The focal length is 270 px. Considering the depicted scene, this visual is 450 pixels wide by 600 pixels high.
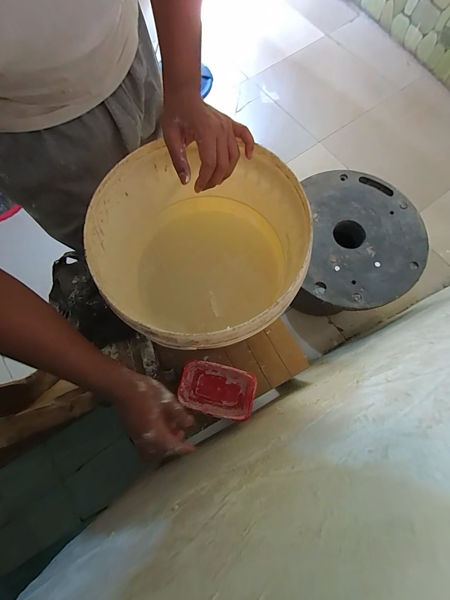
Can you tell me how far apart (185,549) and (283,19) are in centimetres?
252.6

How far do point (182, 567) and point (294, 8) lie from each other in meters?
2.581

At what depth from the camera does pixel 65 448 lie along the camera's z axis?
100.7 centimetres

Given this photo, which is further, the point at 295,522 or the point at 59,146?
the point at 59,146

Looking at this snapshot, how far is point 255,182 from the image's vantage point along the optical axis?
0.440 metres

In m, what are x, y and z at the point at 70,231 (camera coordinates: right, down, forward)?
(-0.323, -0.144, 0.555)

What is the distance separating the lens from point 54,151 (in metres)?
0.432

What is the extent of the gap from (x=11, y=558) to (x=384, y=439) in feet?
4.271

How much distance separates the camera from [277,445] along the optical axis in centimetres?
35.7

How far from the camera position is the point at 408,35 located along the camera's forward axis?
1.502 metres

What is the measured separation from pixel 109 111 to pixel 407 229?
35.51 inches

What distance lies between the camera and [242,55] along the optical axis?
5.687 ft

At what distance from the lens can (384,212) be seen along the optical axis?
35.19 inches

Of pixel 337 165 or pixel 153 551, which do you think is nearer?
pixel 153 551

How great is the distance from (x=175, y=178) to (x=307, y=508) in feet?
1.558

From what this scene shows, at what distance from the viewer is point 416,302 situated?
1142 millimetres

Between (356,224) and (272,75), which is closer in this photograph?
(356,224)

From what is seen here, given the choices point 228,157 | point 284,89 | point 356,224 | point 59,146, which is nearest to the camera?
point 228,157

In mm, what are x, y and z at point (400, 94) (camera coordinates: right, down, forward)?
(1044, -1223, 1582)

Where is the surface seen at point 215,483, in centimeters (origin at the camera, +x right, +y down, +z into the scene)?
(-1.2, 23.1, 33.4)

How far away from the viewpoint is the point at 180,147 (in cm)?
35.4

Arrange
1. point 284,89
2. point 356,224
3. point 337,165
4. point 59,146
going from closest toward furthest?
point 59,146, point 356,224, point 337,165, point 284,89

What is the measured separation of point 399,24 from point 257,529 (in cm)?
240.0
